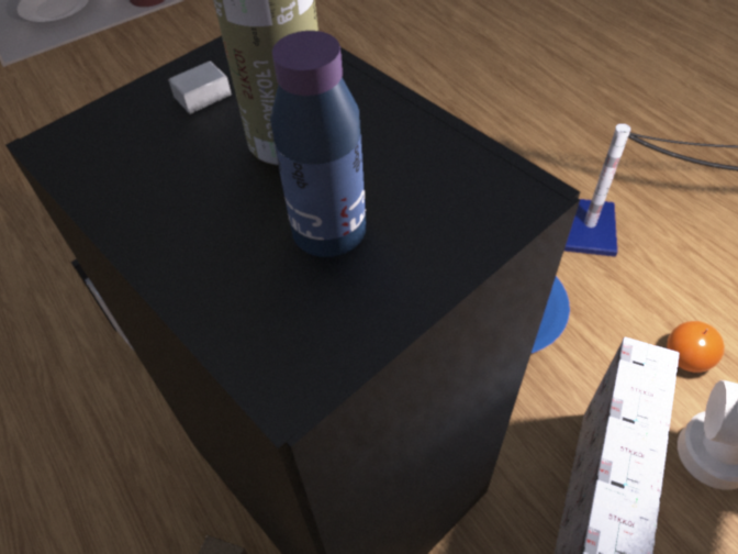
**Compare the depth of the block at 200,87 and the bottle at 317,144. Which is farther?**
block

**Any idea how far the block at 200,87 is from the bottle at 317,144 (cm)?**
17.8

**Can you estimate how far the spot at 384,125 is from the spot at 411,541 (cm)?**
41.2

**Please determine how far apart the spot at 390,213 and the spot at 70,367 are. Report lengths in cm.**
70.5

**In this photo, does the spot at 390,213 lie less than 65 cm from the point the shot was taken from? True or false?**
true

**I want to know how far the spot at 13,416 is from the camera. Report lengths in cm.**
87.3

